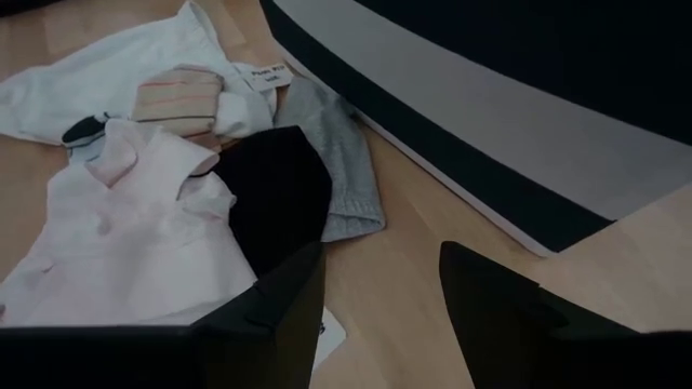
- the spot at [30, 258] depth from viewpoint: 26.0 cm
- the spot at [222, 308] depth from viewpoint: 6.5 cm
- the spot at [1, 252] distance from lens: 28.6 cm
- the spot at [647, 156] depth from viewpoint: 13.1 cm
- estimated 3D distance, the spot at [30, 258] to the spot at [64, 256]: 6.0 cm
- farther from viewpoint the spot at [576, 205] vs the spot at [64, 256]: the spot at [64, 256]
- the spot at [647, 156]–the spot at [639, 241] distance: 18.3 cm
